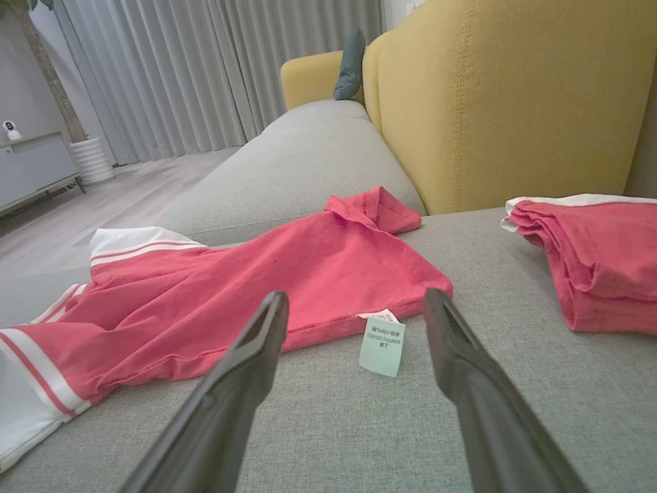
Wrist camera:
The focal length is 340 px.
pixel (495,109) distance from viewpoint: 0.477 meters
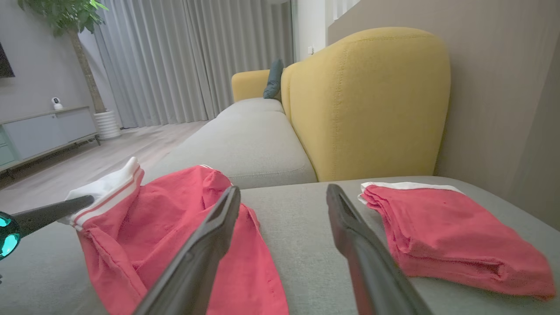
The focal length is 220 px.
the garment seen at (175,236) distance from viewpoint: 0.253 meters
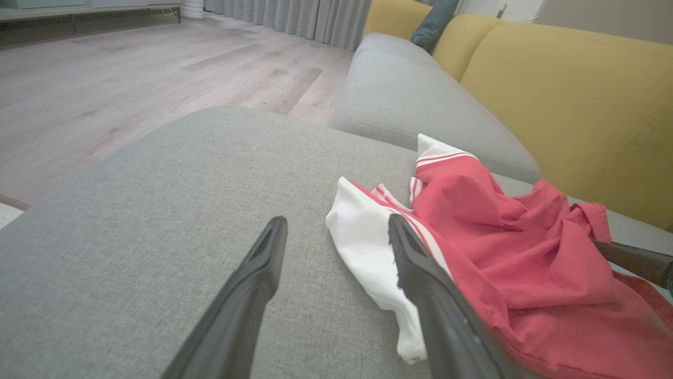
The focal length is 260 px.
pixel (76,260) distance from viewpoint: 0.179 meters
